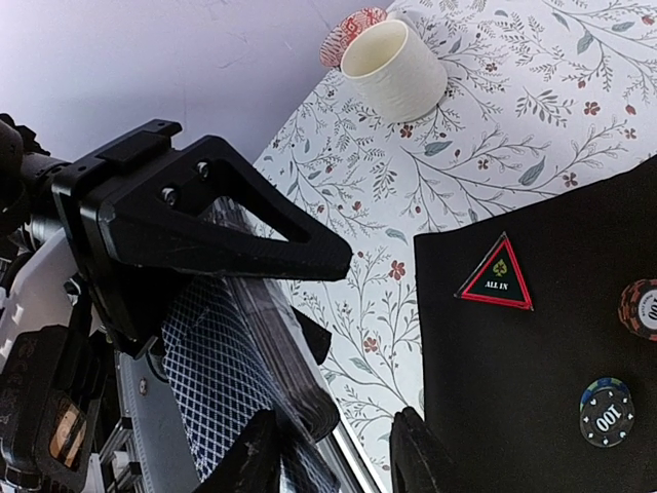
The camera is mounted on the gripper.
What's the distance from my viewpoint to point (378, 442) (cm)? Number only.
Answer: 28.7
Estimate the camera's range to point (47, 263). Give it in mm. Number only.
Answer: 98
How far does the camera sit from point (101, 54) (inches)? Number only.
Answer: 16.1
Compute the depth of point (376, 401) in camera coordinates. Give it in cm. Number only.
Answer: 30.5
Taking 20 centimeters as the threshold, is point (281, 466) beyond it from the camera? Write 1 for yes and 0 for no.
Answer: 0
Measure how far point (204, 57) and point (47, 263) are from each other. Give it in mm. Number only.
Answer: 513
